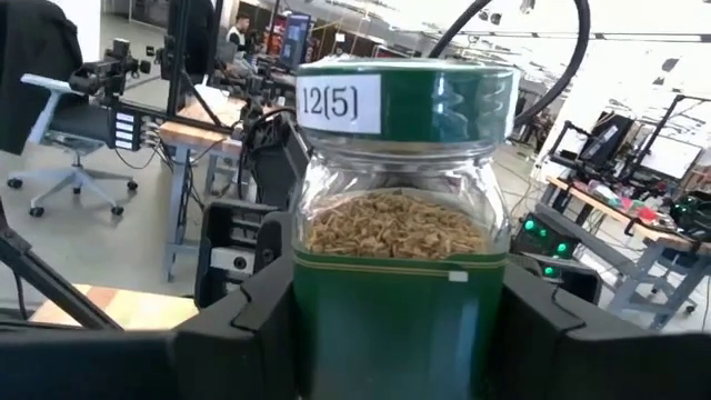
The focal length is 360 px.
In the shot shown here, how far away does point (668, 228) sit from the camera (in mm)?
2753

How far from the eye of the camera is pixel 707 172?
10.967 ft

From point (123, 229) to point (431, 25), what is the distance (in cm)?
501.2

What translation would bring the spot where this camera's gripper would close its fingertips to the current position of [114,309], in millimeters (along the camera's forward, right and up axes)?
(539, -443, -183)

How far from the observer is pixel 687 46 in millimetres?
4004

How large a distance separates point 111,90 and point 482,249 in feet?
6.461

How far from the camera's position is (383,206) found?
66 millimetres

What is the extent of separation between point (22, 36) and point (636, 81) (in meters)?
5.858

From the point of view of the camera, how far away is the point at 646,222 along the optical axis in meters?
2.714

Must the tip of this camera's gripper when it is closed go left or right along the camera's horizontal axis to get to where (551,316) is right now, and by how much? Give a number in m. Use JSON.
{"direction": "right", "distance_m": 0.025}

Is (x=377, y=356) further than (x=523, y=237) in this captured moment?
No

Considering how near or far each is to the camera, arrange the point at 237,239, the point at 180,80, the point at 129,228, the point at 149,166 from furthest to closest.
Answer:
the point at 149,166, the point at 129,228, the point at 180,80, the point at 237,239

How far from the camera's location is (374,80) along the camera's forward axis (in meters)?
0.057

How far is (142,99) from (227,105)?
46.1 centimetres

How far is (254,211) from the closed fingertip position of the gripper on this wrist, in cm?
9.5

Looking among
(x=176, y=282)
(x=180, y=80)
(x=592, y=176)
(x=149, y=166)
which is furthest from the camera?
(x=592, y=176)

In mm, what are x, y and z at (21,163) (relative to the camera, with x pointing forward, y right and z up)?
(2475, -2296, 237)

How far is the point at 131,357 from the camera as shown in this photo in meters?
0.034

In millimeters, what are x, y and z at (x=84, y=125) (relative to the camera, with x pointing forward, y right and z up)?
(2067, -1553, 423)

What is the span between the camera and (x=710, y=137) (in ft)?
11.388

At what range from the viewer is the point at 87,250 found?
195.0 cm

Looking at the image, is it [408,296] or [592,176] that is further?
[592,176]

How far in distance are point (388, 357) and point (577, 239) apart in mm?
3647

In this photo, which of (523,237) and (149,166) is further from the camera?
(523,237)

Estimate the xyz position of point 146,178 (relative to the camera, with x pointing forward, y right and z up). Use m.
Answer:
(2.880, -1.665, 0.159)

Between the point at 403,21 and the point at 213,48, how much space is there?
3.916 m

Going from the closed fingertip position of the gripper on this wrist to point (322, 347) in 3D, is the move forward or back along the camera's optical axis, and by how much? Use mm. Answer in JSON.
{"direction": "back", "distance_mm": 37}
